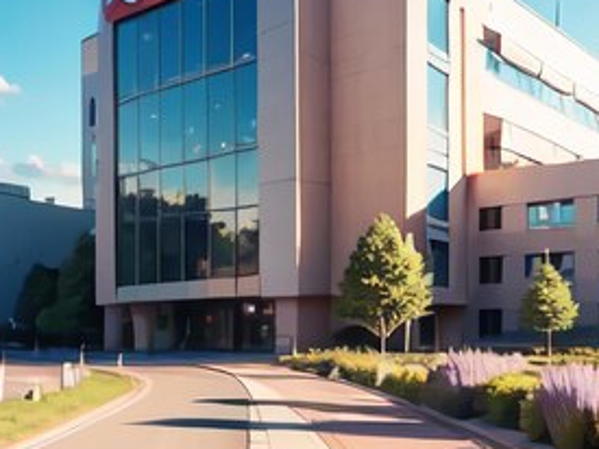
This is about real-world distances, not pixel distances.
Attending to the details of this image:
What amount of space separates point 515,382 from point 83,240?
53.7 m

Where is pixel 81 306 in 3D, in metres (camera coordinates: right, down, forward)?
(-18.81, 7.05, 60.47)

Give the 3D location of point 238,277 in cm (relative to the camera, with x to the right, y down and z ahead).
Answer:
(-395, 346, 4563)

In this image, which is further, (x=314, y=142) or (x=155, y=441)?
(x=314, y=142)

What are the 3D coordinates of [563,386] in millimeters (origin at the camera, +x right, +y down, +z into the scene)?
(4046, 2505, 10975)

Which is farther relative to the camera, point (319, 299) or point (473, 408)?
point (319, 299)

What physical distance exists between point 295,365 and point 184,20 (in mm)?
27430

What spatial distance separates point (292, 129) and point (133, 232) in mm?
15756

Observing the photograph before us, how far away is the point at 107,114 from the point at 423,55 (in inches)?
959

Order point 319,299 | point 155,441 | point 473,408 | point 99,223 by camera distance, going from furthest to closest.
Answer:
point 99,223 → point 319,299 → point 473,408 → point 155,441

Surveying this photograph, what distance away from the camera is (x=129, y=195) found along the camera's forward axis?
52681 mm

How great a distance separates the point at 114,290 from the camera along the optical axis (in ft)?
174

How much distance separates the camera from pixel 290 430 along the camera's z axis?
13.8 metres

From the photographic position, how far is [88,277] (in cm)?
6146

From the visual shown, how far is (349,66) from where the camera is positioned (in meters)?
45.9

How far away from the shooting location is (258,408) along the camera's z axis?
17607mm

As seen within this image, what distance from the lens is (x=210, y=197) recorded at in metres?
47.6

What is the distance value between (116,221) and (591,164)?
1300 inches

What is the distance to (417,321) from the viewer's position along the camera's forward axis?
46.5 meters

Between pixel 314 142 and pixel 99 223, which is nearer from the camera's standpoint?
pixel 314 142

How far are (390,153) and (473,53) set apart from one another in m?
12.4

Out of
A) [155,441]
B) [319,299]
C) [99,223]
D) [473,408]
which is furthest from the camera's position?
[99,223]

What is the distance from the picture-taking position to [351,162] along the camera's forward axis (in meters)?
45.0
